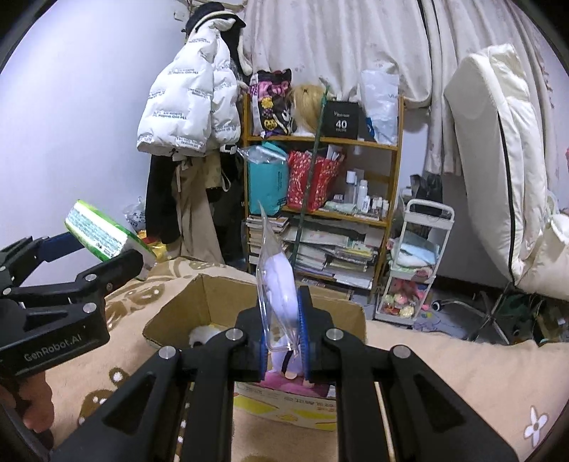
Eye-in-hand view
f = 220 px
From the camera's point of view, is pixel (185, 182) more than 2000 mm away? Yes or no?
No
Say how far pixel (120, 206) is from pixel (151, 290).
Roughly 851 mm
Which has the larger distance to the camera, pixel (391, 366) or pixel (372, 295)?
Pixel (372, 295)
